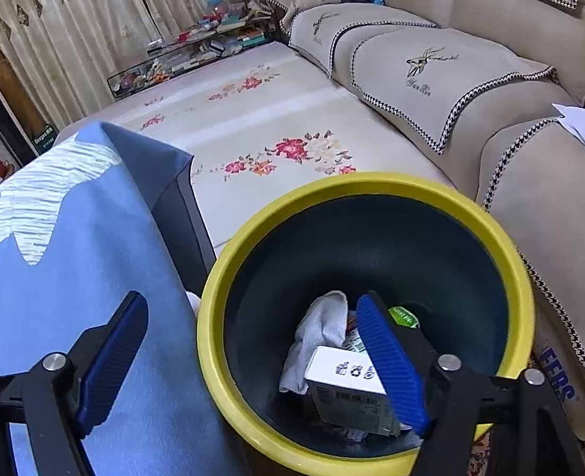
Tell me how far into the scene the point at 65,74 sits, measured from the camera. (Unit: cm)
189.1 centimeters

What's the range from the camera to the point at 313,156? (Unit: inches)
42.1 inches

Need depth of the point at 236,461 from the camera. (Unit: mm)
155 millimeters

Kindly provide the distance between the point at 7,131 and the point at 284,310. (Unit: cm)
245.6 centimeters

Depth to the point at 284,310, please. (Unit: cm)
31.1 centimeters

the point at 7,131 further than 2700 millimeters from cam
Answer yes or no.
no

